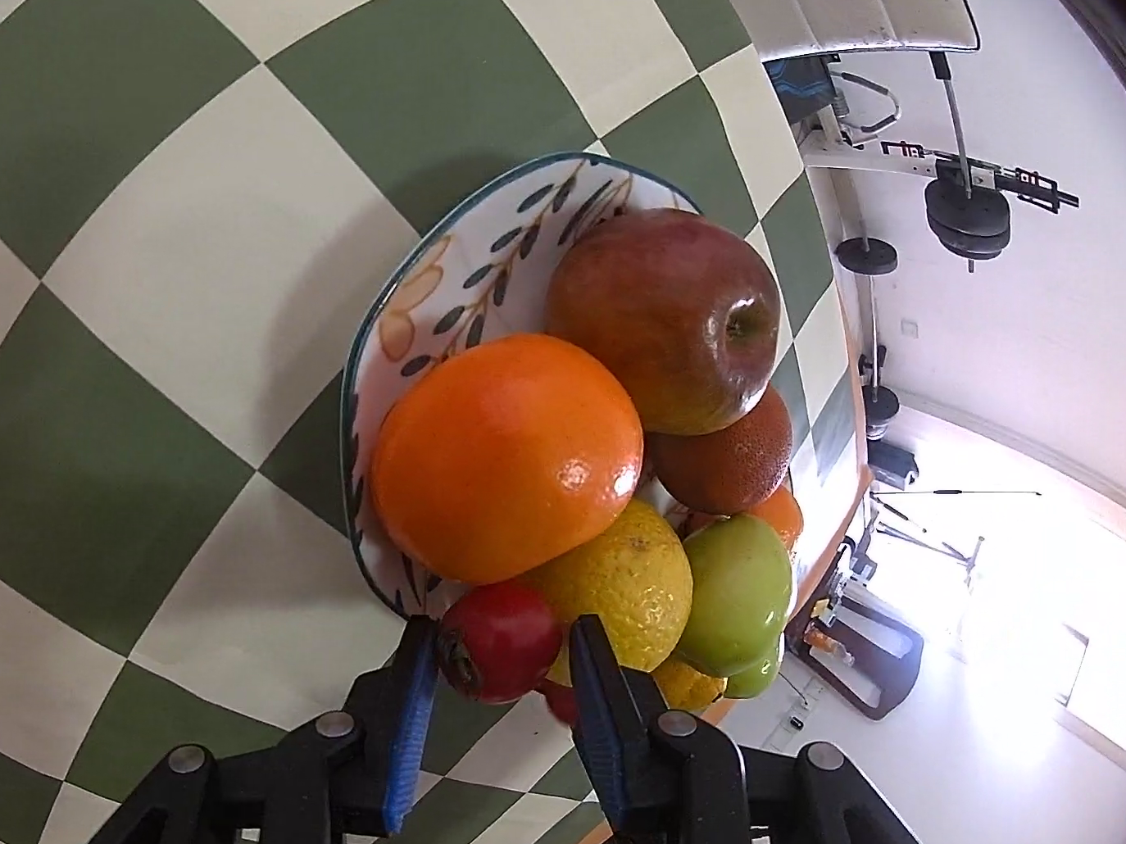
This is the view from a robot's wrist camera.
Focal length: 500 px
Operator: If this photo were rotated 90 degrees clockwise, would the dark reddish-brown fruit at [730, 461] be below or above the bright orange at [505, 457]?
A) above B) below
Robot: B)
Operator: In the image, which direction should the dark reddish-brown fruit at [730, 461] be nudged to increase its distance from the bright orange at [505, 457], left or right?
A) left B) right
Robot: B)
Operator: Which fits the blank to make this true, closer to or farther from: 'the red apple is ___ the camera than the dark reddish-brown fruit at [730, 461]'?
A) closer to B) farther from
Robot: A)
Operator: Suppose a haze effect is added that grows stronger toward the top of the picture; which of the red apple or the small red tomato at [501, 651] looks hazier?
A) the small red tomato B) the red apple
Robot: B)
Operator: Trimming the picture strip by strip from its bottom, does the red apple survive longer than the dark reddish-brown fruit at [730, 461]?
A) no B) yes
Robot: B)
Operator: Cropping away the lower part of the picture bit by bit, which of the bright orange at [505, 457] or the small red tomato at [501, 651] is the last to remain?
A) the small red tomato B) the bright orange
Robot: B)
